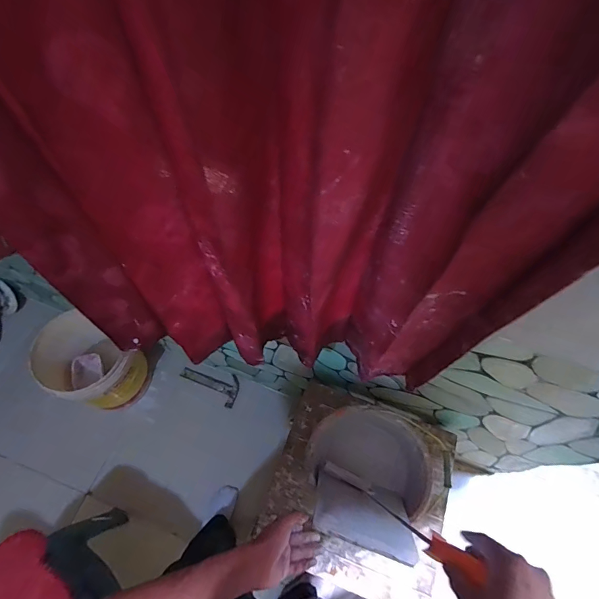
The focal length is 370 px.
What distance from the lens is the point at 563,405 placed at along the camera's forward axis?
0.753m

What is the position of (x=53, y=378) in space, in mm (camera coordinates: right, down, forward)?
(-898, 288, 1350)

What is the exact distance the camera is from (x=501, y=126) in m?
0.242

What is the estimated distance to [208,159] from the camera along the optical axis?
0.297 metres

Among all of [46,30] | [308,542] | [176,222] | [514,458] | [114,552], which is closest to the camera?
[46,30]

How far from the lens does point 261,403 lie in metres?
1.487

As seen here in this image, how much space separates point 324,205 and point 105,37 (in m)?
0.199

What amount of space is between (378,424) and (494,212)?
69.7cm

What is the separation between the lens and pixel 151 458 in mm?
1464

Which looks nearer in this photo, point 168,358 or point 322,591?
point 322,591

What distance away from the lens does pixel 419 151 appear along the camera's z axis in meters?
0.313

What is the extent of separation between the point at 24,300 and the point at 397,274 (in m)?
1.828

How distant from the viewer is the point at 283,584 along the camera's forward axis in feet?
3.938

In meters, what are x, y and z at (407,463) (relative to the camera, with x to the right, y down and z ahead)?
(0.261, 0.397, 0.905)

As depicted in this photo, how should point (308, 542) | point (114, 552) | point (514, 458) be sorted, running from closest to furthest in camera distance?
point (308, 542) < point (514, 458) < point (114, 552)

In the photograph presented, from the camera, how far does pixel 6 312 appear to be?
1.618 metres

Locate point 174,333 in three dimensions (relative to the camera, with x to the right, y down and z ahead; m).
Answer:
(-0.230, 0.063, 0.683)

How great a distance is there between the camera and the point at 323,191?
11.38 inches

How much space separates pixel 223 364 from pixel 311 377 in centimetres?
46.2

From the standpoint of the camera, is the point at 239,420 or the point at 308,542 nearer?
the point at 308,542

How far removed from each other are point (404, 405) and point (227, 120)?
989 mm

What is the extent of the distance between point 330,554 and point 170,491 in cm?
71.6

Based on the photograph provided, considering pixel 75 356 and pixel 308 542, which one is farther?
pixel 75 356
